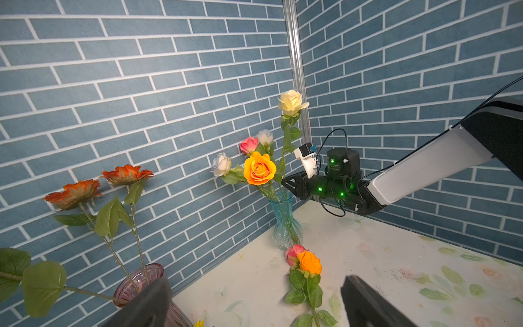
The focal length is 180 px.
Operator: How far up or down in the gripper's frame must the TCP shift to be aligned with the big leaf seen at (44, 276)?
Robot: Down 17.8 centimetres
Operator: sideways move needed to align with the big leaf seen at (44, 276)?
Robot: Left 33.8 centimetres
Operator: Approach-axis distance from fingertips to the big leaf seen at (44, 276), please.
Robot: Roughly 13.0 centimetres
